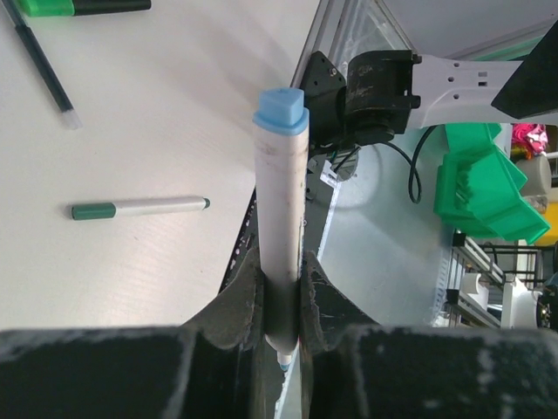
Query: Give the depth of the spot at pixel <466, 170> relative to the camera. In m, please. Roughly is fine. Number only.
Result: 0.68
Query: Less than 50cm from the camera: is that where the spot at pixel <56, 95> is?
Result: yes
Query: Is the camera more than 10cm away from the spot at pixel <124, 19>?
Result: yes
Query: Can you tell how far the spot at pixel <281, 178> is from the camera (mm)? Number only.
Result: 87
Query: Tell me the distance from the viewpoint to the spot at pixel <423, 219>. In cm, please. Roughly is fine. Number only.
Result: 69
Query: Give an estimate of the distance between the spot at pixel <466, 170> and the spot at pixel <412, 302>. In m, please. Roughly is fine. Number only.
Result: 0.26
